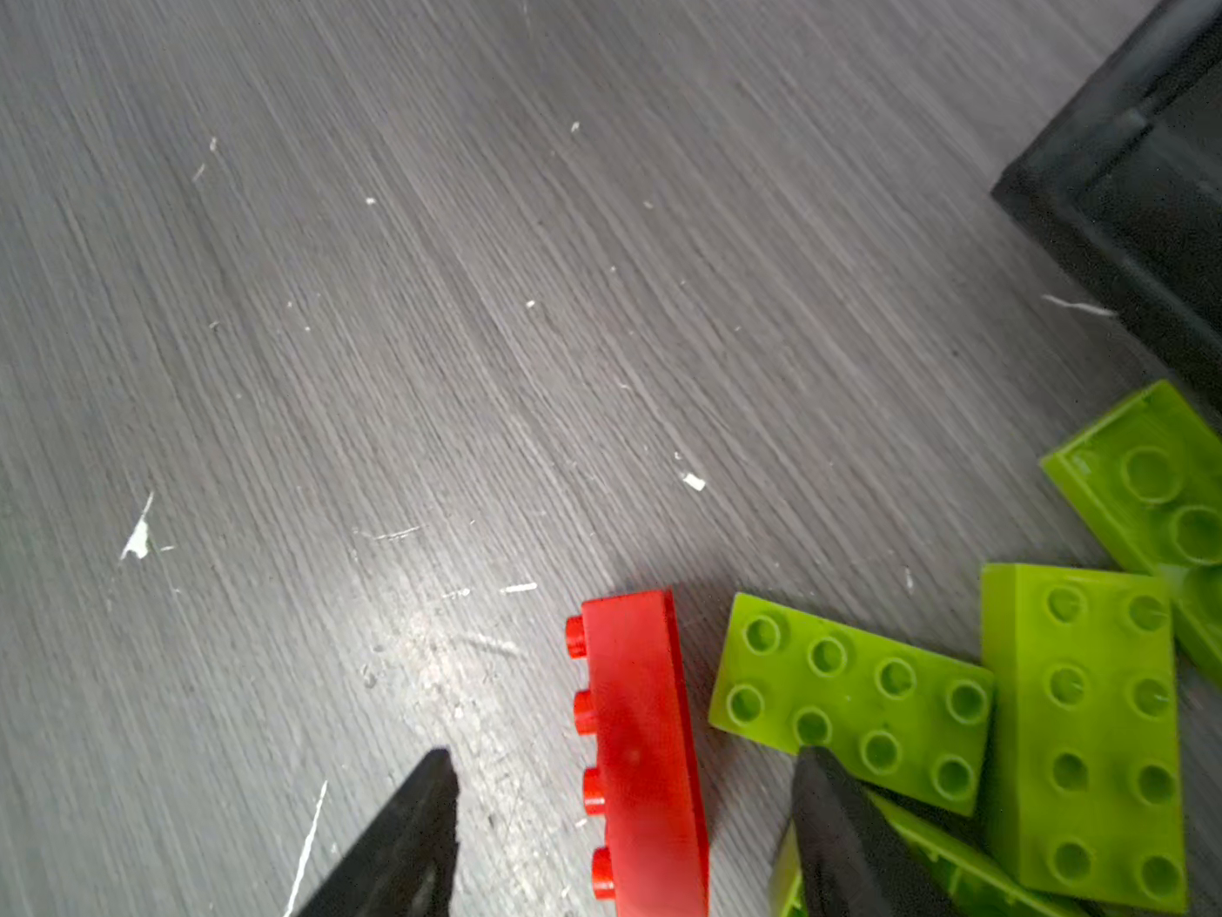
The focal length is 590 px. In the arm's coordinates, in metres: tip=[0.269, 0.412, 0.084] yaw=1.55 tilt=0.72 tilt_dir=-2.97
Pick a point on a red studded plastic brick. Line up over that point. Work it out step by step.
Red studded plastic brick: at (641, 787)
Going straight down, the gripper lands at: (651, 727)
Error right in the picture ≈ -0.003 m
Error up in the picture ≈ -0.011 m
Picture right, in the arm's axes = (cos(yaw), sin(yaw)) = (cos(1.55), sin(1.55)) = (0.021, 1.000)
Picture up, in the arm's axes = (-sin(yaw), cos(yaw)) = (-1.000, 0.021)
Move = error right * picture right + error up * picture up = -0.003 * (0.021, 1.000) + (-0.011) * (-1.000, 0.021) = (0.011, -0.003) m
Goal = tip + move = (0.269, 0.412) + (0.011, -0.003) = (0.280, 0.409) m
Length of the move = sqrt(0.011^2 + (-0.003)^2) = 0.011 m
Already lined up (within 0.02 m)? 0.011 < 0.02, so yes
